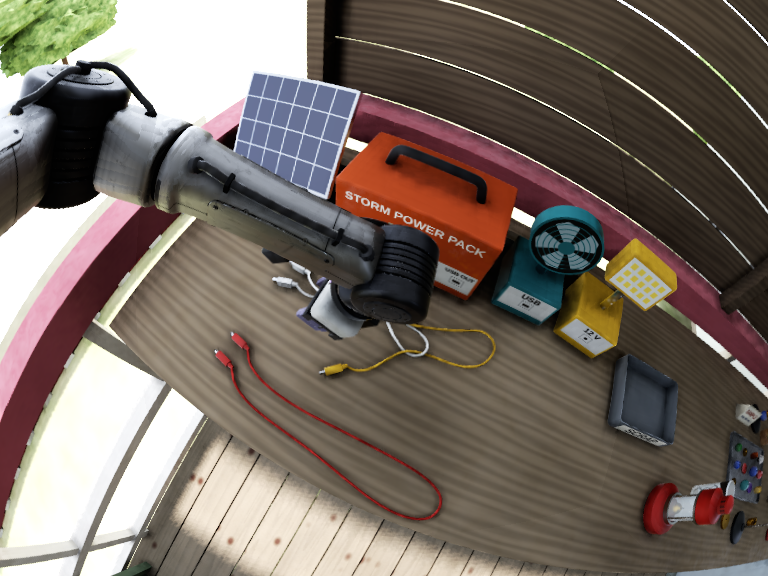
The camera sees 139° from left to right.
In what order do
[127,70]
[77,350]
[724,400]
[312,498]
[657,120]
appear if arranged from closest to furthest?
[657,120], [724,400], [312,498], [77,350], [127,70]

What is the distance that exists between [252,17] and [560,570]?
1095.4 cm

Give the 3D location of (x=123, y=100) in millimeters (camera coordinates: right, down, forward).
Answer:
(-189, -136, 145)

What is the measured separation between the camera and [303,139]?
507mm

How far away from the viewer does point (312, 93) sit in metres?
0.47

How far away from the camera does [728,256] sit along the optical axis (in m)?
0.46

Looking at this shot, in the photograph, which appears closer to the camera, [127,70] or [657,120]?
[657,120]

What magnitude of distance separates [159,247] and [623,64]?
115.20 inches

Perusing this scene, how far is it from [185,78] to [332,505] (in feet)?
19.66

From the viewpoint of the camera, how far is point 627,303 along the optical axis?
2.018ft

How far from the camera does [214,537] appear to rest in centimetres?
86.9

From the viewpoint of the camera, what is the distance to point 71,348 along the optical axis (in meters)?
0.38

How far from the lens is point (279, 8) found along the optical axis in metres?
6.45

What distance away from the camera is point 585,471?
42.1cm

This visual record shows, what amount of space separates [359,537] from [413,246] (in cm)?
123.6

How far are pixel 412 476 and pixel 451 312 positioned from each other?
0.28 meters

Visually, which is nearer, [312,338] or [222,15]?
[312,338]

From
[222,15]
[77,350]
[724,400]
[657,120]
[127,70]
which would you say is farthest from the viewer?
[222,15]

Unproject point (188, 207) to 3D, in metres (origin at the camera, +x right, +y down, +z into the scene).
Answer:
(-0.151, -0.062, 0.207)

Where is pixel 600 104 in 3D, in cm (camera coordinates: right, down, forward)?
(42.5, -36.0, 44.4)

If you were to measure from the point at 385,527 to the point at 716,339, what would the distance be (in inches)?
53.20

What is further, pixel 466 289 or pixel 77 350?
pixel 77 350

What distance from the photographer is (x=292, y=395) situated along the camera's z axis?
44.8 centimetres
